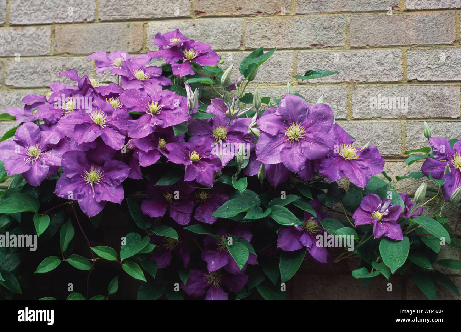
[request] Who's farther from the camera here, the green leaf at (237, 204) or the grey brick at (403, 29)?
[reply] the grey brick
[request] Roughly how long would you say the green leaf at (237, 204) is in mm?
[reply] about 85 millimeters
[request] is the purple clematis flower at (294, 133) over 120 millimeters wide
Yes or no?
[reply] yes
